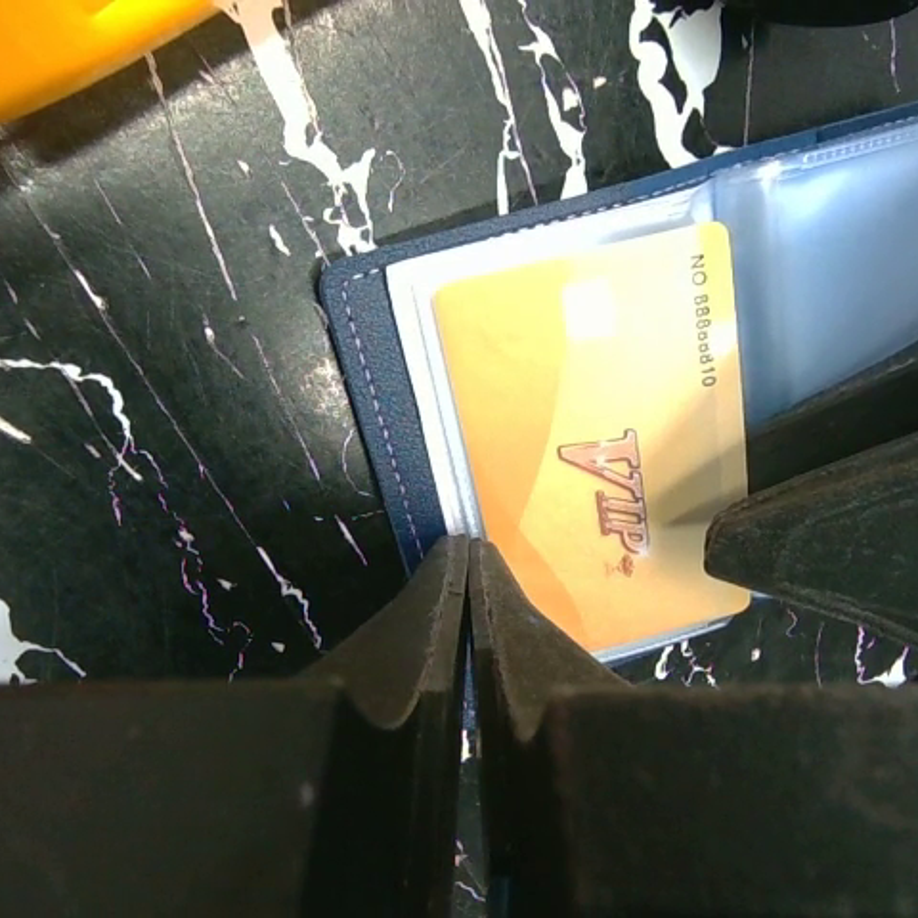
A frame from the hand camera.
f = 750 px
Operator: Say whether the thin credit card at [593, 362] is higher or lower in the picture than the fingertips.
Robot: Higher.
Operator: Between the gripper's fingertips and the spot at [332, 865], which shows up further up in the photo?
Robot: The gripper's fingertips.
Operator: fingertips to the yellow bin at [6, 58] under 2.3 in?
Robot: No
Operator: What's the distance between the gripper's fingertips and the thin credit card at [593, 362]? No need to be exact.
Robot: 2 in.
